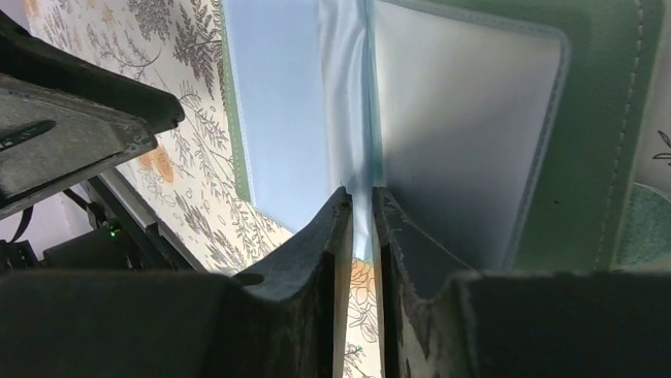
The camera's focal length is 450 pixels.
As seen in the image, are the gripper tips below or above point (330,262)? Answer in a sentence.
In the image, the gripper tips are above point (330,262).
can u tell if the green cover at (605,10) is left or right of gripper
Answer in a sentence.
The side of the gripper that the green cover at (605,10) is on is the right.
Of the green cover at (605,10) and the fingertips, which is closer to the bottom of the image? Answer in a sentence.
The fingertips are closer to the bottom edge than the green cover at (605,10).
